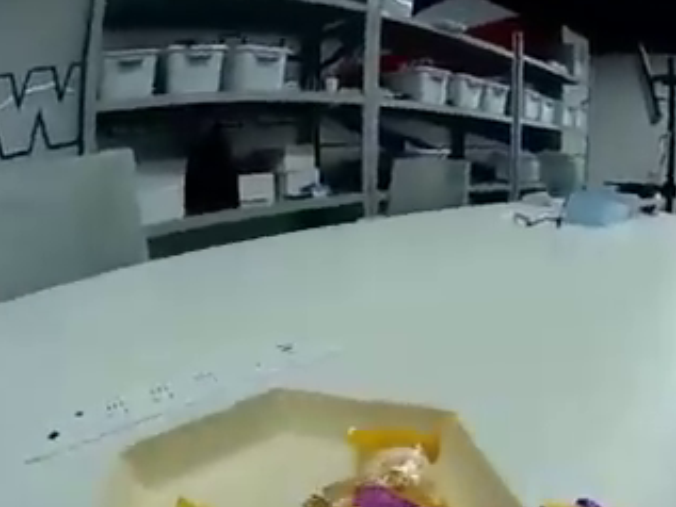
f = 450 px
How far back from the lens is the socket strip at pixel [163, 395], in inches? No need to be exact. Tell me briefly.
The range from the camera to the socket strip at pixel [163, 395] is 13 in.

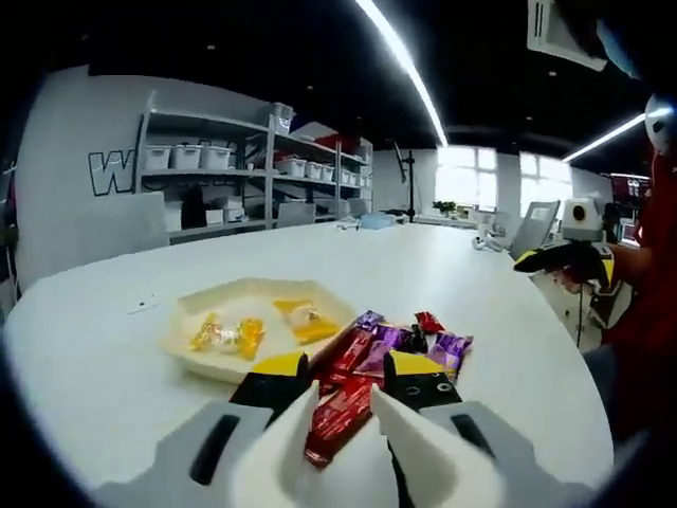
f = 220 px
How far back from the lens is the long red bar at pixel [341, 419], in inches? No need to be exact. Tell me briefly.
The range from the camera to the long red bar at pixel [341, 419] is 4 in.

